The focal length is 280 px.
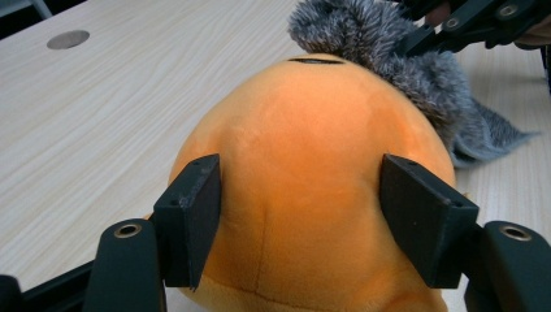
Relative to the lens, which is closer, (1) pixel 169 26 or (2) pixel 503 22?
(2) pixel 503 22

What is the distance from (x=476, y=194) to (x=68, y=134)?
32.1cm

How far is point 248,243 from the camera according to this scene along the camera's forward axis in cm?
9.2

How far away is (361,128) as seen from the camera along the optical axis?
97 mm

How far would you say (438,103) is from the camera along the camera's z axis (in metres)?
0.14

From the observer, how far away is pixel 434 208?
0.230 feet

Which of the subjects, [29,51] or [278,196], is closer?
[278,196]

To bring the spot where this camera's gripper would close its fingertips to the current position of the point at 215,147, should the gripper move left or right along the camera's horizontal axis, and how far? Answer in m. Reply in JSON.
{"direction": "left", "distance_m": 0.031}

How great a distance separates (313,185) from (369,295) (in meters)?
0.04

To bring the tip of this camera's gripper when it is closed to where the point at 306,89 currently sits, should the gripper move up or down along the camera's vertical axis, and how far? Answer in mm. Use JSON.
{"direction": "up", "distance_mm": 31}

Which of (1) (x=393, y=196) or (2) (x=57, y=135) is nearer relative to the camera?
(1) (x=393, y=196)

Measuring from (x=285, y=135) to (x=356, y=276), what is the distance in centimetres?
4.9

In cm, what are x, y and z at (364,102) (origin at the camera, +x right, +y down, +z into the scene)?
(3.2, -1.9, 10.0)

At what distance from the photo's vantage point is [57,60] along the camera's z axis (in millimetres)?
323

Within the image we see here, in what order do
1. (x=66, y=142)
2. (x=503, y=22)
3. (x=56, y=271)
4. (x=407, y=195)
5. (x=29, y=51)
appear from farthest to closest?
(x=29, y=51) → (x=66, y=142) → (x=56, y=271) → (x=503, y=22) → (x=407, y=195)

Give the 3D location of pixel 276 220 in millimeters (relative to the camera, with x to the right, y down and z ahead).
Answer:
(0, 20, 90)

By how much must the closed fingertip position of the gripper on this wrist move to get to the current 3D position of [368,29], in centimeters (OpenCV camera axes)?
(4.0, -7.5, 3.6)

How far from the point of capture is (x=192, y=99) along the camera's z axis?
26.4cm

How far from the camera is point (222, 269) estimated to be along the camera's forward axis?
9.5 cm

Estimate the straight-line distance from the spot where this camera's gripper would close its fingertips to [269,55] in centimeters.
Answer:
22.9

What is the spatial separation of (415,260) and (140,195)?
0.589 ft

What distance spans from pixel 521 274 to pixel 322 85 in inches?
2.93

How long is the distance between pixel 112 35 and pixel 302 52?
24.4 centimetres

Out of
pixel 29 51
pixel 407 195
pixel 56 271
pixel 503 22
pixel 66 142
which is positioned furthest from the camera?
pixel 29 51

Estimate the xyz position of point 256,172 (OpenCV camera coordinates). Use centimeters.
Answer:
(-0.6, 0.5, 9.3)

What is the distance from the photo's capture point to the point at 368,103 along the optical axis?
0.10 meters

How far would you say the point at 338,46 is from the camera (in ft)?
0.51
